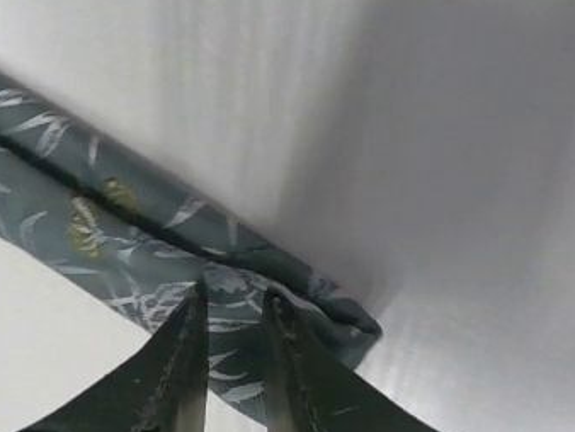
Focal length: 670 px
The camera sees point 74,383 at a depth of 201 millimeters.
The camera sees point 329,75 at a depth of 138 millimeters.
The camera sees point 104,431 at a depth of 77 millimeters.
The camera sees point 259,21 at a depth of 139 millimeters.
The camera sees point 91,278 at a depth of 169 millimeters.
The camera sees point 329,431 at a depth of 78 millimeters.
